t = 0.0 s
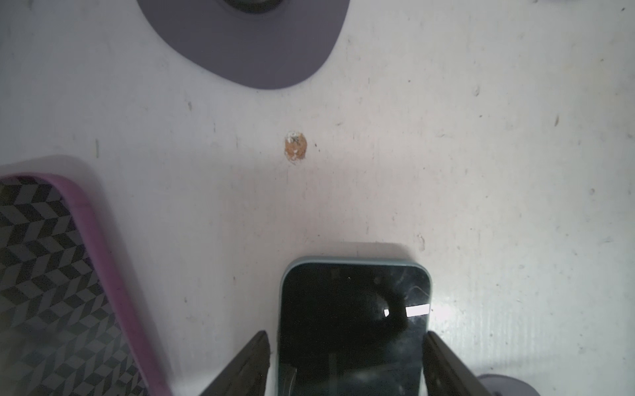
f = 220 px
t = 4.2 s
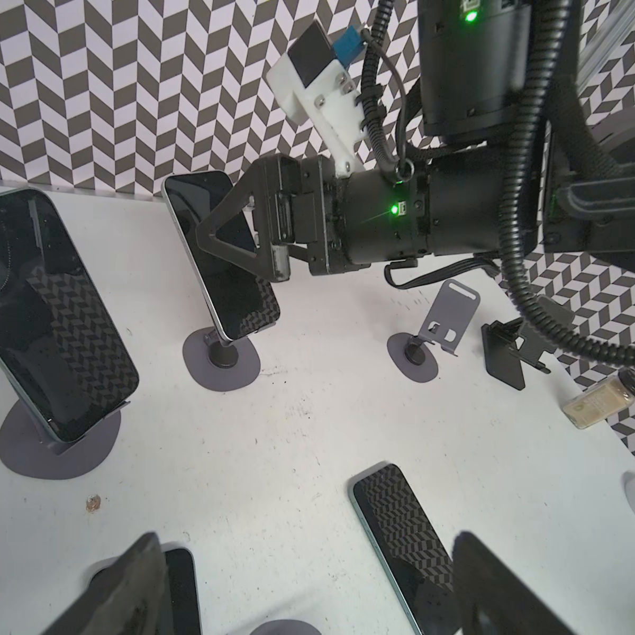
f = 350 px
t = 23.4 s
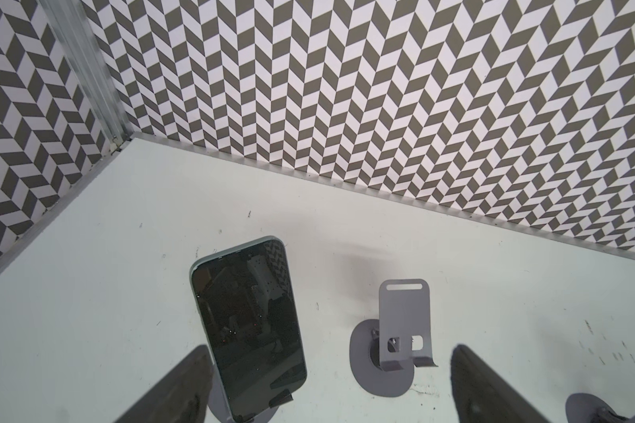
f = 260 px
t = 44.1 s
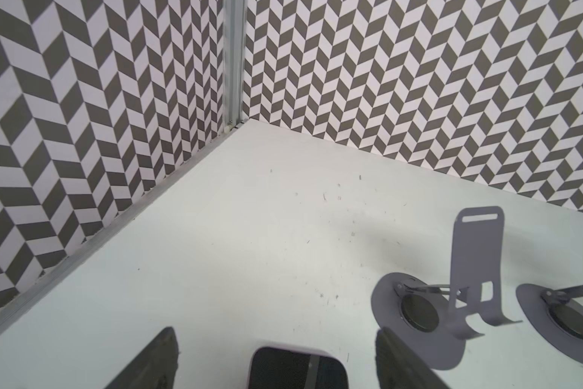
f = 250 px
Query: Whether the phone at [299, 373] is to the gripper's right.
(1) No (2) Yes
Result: 2
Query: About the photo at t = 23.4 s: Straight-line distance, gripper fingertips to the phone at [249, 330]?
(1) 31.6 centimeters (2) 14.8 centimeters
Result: 2
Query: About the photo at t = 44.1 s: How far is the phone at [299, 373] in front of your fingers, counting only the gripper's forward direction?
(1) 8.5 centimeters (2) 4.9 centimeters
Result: 2
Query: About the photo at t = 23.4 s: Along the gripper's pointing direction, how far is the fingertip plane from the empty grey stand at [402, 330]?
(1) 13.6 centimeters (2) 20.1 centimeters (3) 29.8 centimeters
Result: 1
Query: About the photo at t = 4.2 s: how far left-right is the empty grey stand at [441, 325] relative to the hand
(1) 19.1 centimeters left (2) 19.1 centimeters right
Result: 2
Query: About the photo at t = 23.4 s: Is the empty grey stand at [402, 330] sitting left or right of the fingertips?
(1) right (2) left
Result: 1
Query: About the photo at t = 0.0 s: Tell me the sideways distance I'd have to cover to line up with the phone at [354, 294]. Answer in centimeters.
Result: 0.6 centimeters right.
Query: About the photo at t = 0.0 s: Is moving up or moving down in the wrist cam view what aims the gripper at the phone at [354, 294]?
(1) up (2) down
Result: 1
